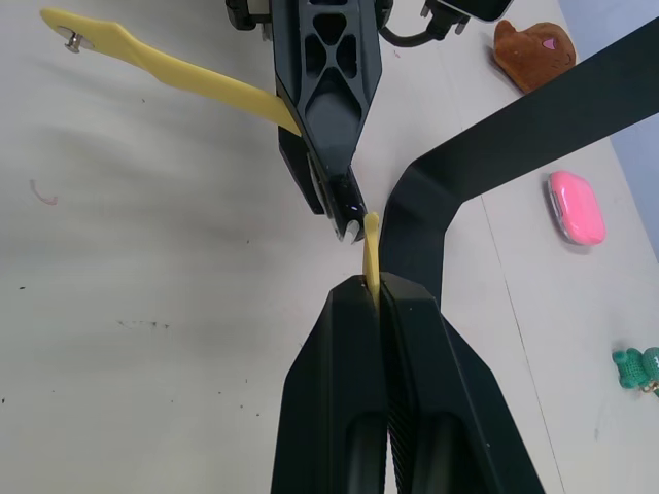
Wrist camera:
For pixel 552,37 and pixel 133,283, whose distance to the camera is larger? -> Pixel 552,37 is the farther one.
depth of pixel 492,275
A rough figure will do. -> Maybe 30 cm.
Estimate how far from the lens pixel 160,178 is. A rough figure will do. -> Looks like 18 cm.
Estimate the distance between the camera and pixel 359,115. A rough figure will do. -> I'd say 11 cm.
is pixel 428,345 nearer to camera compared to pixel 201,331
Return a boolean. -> True
